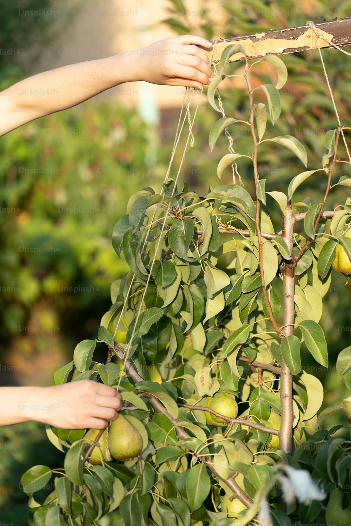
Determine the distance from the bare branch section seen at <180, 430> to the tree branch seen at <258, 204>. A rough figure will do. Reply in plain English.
The bare branch section seen at <180, 430> and the tree branch seen at <258, 204> sit about 38 cm from each other.
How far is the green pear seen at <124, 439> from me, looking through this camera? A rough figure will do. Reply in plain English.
The green pear seen at <124, 439> lies at roughly 115 cm from the camera.
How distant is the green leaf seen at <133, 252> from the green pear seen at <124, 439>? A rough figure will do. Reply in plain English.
As the crow flies, the green pear seen at <124, 439> to the green leaf seen at <133, 252> is 32 cm.
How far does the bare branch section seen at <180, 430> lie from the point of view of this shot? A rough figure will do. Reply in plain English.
Seen from the camera, the bare branch section seen at <180, 430> lies at a depth of 127 cm.
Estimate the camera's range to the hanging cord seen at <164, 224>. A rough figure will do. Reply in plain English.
Measured from the camera, the hanging cord seen at <164, 224> is 131 cm away.
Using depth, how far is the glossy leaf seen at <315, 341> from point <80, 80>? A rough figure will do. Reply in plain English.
The direct distance between the glossy leaf seen at <315, 341> and point <80, 80> works out to 63 cm.
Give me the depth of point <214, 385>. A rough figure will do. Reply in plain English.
Measured from the camera, point <214, 385> is 138 cm away.
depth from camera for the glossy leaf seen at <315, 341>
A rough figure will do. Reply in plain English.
Relative to the camera, the glossy leaf seen at <315, 341> sits at a depth of 125 cm.
